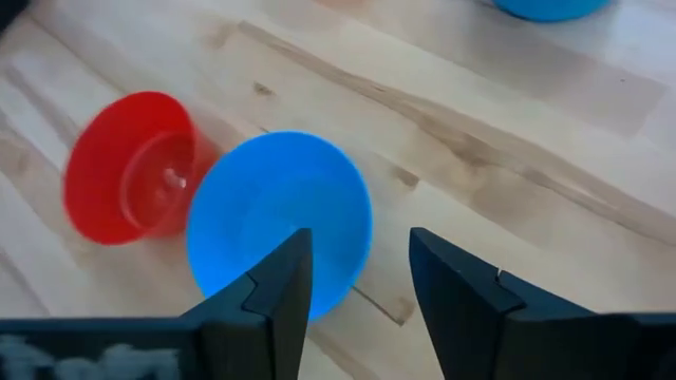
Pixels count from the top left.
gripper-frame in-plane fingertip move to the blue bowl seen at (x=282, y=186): 5.1cm to the left and 3.4cm down.
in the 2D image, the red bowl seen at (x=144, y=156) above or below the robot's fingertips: Above.
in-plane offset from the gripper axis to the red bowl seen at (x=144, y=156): 18.2cm to the left and 2.5cm down.
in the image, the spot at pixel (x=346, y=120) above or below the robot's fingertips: Above.
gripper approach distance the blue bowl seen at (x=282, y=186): 14.6cm.
